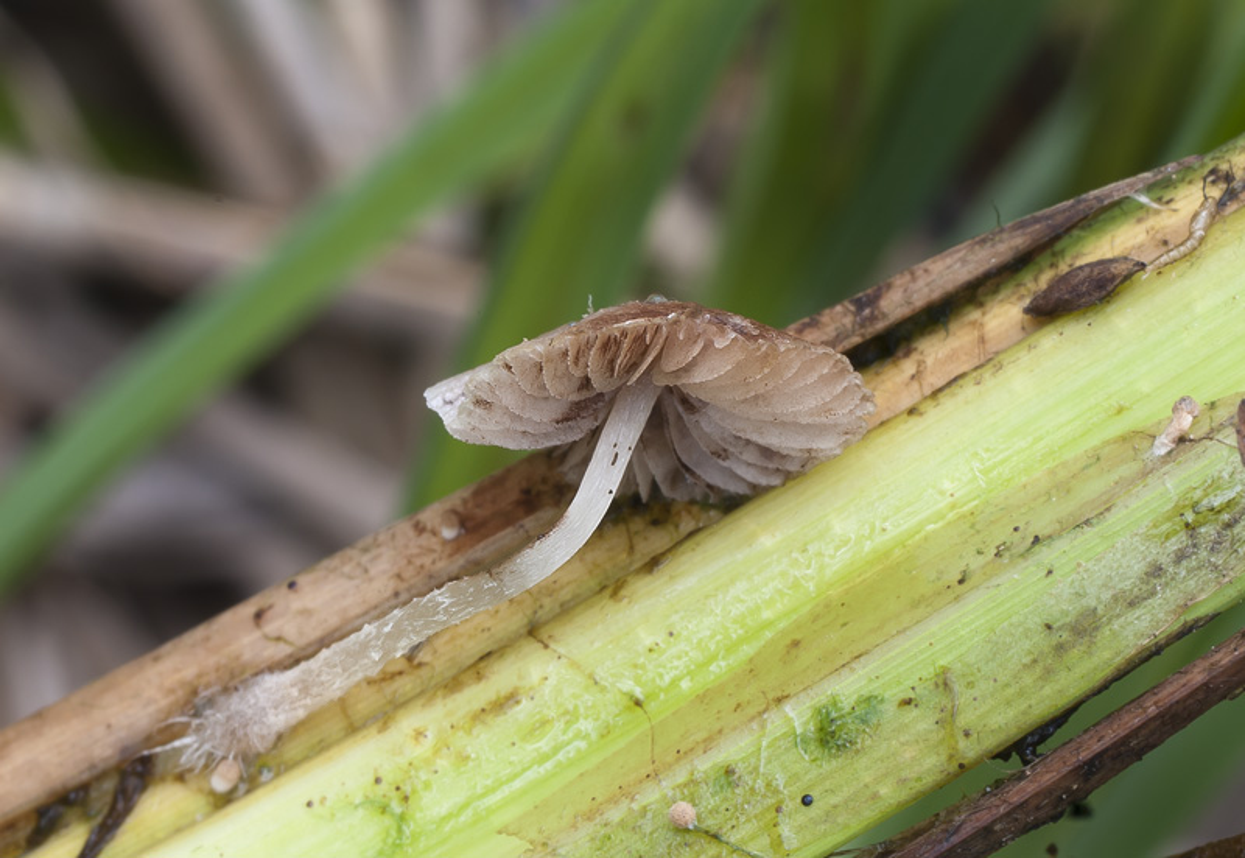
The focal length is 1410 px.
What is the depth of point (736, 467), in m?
0.038
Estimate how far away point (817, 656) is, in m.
0.036
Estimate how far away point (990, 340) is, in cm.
3.8
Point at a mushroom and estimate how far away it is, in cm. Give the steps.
Position in the image: (613, 441)
Edges: (178, 740), (788, 335)
Apparent size = sqrt((788 - 178)**2 + (740 - 335)**2) = 732 px
Real size ~ 1.9 cm
Depth = focal length * real size / apparent size = 1410 * 1.9 / 732 = 3.7 cm
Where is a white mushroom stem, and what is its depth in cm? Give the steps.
Position in the image: (420, 617)
Edges: (187, 766), (659, 388)
Apparent size = sqrt((659 - 187)**2 + (766 - 388)**2) = 605 px
Real size ~ 1.6 cm
Depth = focal length * real size / apparent size = 1410 * 1.6 / 605 = 3.7 cm
